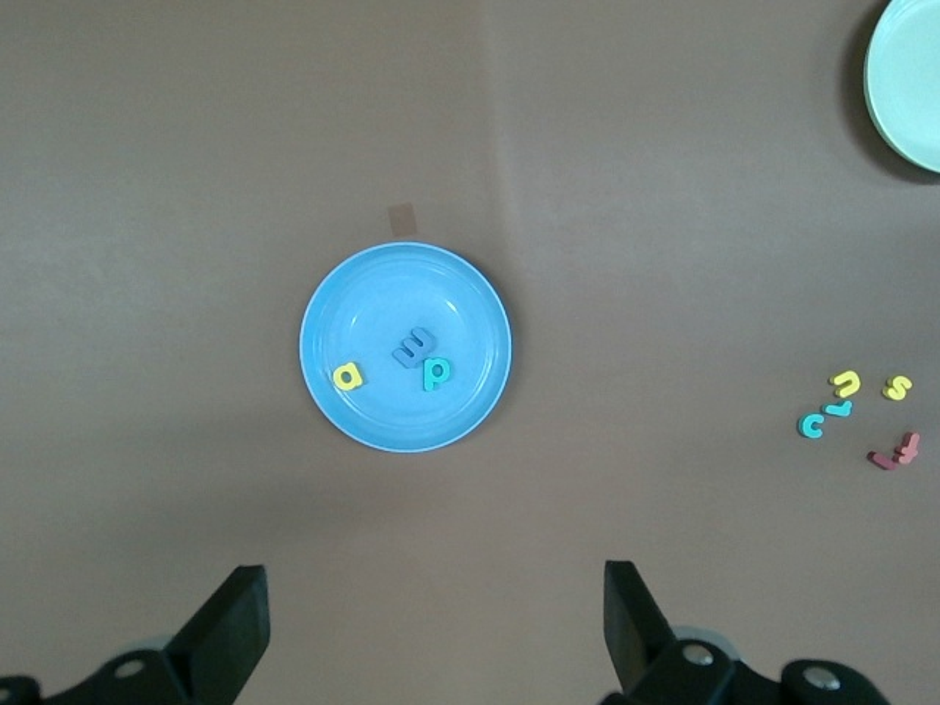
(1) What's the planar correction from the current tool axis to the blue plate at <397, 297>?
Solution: The gripper should go 6.5 centimeters to the left and 8.7 centimeters up.
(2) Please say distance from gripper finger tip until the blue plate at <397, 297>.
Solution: It measures 40.6 centimeters.
